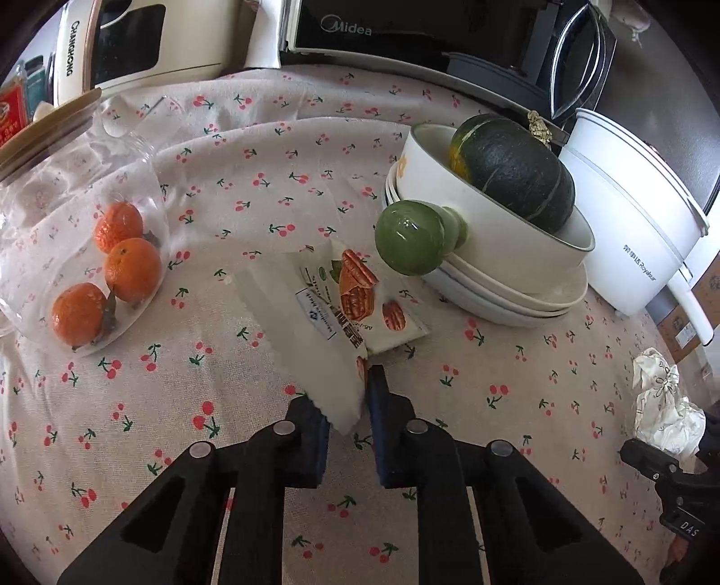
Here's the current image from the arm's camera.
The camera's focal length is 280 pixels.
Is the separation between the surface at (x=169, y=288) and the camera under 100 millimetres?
No
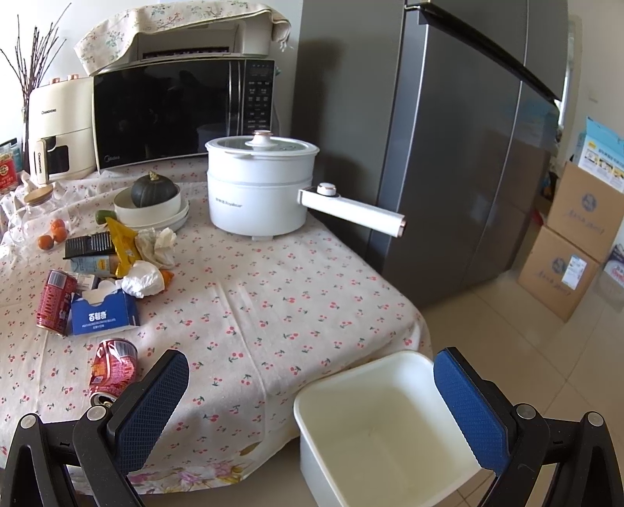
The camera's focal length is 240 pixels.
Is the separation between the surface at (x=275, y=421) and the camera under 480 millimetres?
Yes
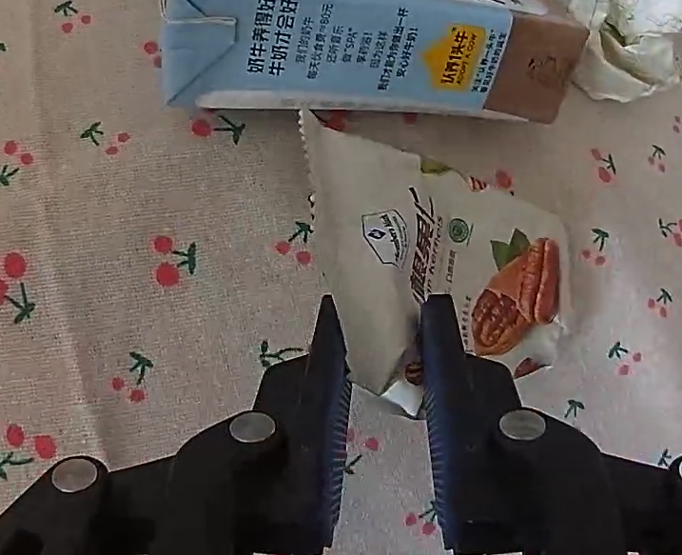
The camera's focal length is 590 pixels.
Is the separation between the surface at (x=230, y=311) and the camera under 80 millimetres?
No
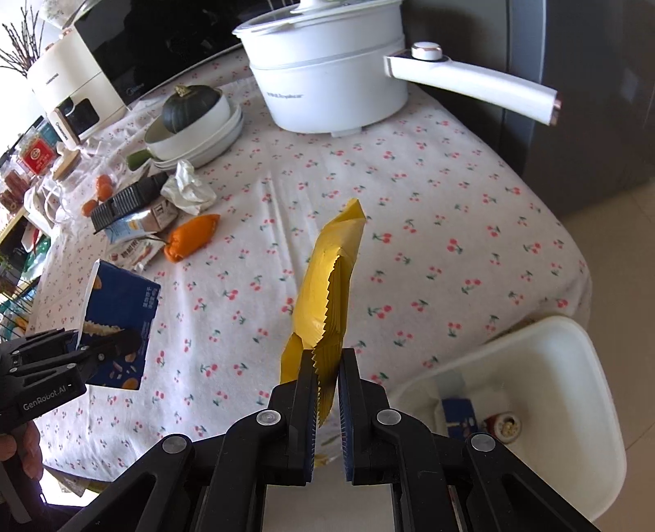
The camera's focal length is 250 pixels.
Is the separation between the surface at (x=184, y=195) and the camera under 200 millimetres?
No
